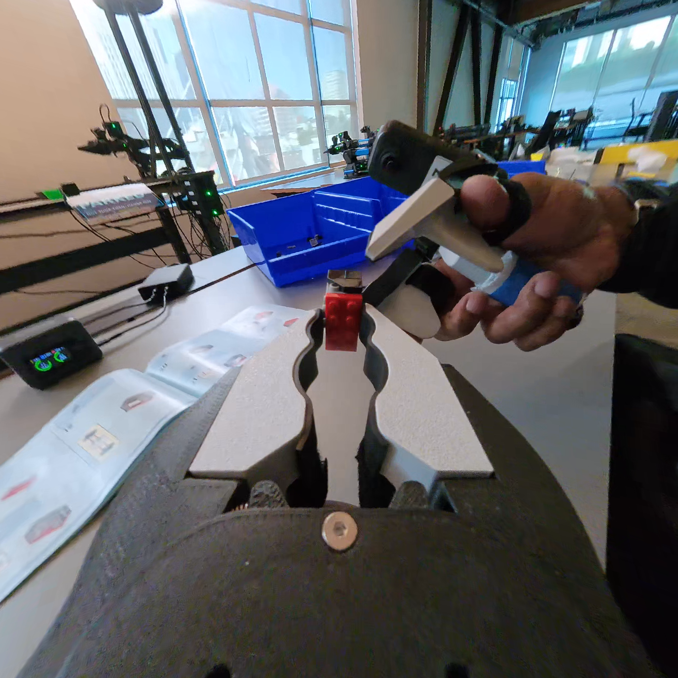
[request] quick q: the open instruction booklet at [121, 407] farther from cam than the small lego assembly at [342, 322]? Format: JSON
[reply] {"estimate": true}
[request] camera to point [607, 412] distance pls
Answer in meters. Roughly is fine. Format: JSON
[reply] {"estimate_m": 0.22}
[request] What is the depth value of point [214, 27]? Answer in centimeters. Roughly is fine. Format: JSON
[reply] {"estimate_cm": 243}
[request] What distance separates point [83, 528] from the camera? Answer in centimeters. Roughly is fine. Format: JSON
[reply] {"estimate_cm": 19}
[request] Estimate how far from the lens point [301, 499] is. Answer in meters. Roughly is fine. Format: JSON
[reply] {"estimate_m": 0.19}
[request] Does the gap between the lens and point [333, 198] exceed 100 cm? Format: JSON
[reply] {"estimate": false}
